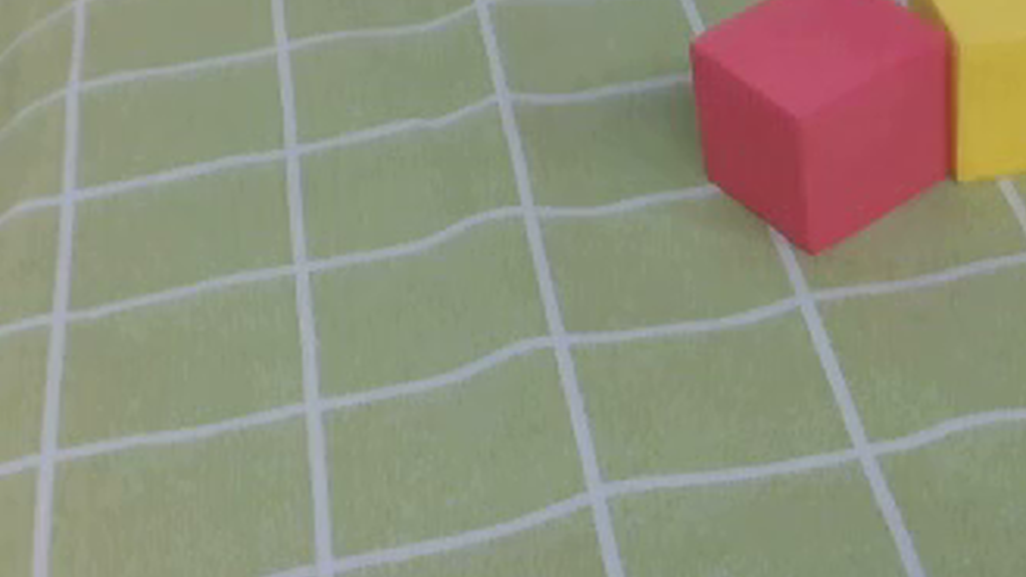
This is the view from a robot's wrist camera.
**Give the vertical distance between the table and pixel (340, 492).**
0 cm

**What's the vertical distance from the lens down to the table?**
25 cm

